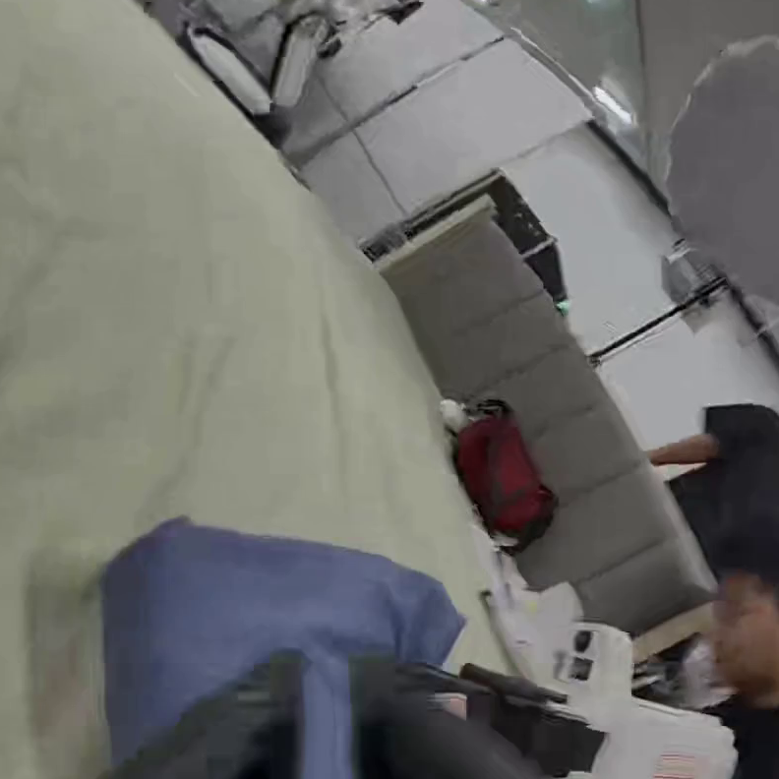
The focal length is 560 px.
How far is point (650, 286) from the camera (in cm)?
609.4
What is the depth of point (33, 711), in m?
0.139
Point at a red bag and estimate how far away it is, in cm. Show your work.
Location: (500, 476)
Endpoints: (472, 420), (534, 540)
Apparent size = √((534 − 472)² + (540 − 420)²) = 135 px
Real size ≈ 27.1 cm
Distance from the camera = focal length × real size / apparent size = 560 × 27.1 / 135 = 112.4 cm
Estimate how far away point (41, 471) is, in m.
0.194
